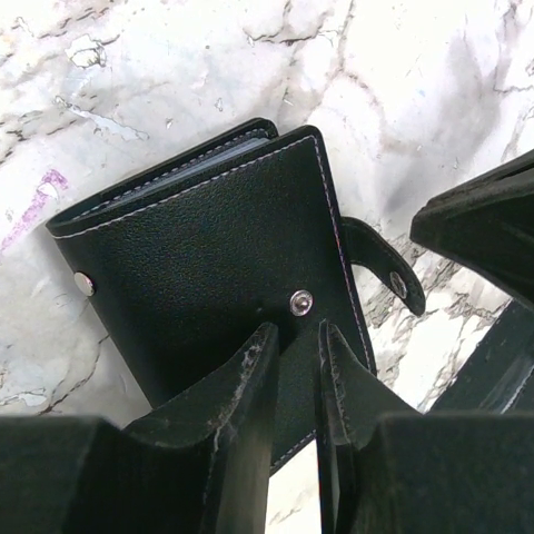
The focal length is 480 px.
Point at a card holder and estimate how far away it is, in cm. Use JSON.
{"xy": [210, 249], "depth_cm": 13.3}
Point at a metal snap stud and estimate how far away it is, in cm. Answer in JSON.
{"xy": [302, 299], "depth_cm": 15.5}
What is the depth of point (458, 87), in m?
0.21
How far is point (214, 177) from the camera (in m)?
0.13
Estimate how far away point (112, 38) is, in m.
0.12
